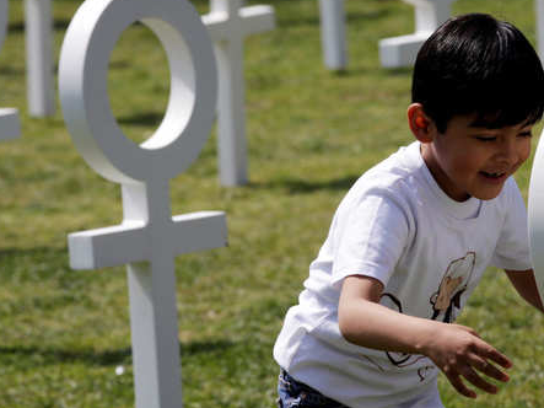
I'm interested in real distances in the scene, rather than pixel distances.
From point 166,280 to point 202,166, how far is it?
31.4ft

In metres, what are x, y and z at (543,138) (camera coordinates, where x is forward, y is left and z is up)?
(5.04, -0.44, 0.11)

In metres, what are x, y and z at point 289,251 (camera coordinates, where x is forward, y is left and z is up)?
(14.14, -0.08, -0.22)

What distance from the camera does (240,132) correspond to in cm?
1658

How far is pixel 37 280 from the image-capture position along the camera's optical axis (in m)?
13.9

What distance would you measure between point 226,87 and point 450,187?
10.4 meters

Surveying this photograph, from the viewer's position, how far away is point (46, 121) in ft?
69.0

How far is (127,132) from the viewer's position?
1925 cm

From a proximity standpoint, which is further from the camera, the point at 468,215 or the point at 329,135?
the point at 329,135

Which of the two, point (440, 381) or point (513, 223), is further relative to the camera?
point (440, 381)

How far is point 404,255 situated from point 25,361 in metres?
5.90

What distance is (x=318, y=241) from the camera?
14297 millimetres

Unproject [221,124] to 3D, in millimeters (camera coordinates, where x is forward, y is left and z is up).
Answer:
(16551, 270, 425)

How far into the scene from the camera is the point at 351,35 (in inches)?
956

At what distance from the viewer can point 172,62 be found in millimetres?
8816

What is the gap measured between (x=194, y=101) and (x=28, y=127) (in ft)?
39.8

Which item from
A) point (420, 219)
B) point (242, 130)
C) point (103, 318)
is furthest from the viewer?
point (242, 130)

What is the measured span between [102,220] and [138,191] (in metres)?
7.61

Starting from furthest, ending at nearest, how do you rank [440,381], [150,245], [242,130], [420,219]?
[242,130]
[440,381]
[150,245]
[420,219]

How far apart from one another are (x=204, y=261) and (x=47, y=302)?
3.49 feet

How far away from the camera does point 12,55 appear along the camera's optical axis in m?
25.7

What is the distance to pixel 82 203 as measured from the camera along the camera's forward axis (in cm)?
1674

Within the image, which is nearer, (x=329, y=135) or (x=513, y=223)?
(x=513, y=223)
